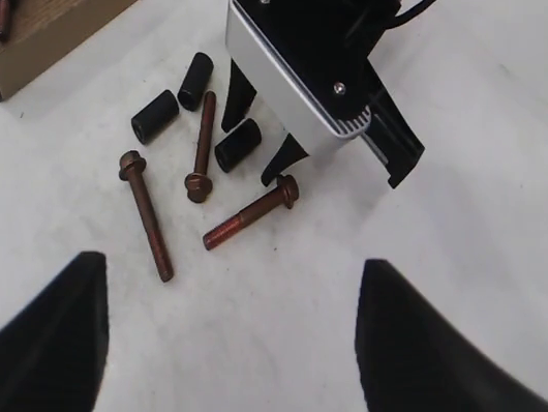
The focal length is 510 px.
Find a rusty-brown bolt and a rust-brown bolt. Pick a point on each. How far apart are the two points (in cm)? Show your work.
Rusty-brown bolt: pixel (199, 183), depth ~ 29.7 cm
Rust-brown bolt: pixel (131, 164), depth ~ 30.1 cm
Gap across the image ~ 4.1 cm
Depth gap = 30.1 - 29.7 = 0.4 cm
Total distance = sqrt(gap across the image**2 + depth gap**2) = sqrt(4.1**2 + 0.4**2) = 4.1 cm
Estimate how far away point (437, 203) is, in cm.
31.5
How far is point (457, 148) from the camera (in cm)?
33.6
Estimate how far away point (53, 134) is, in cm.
31.9
